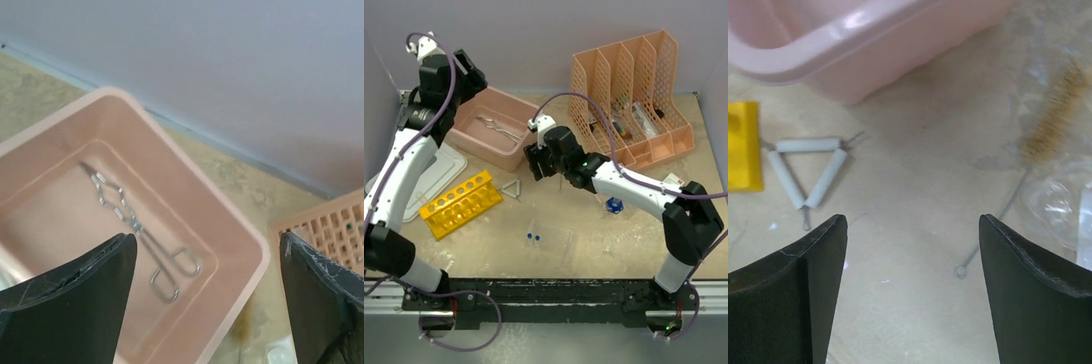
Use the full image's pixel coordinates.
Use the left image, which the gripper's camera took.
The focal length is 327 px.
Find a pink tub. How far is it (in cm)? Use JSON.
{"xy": [19, 139], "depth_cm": 30.6}
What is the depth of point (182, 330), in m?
0.403
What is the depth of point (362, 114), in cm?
49.0
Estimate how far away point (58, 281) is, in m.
0.087
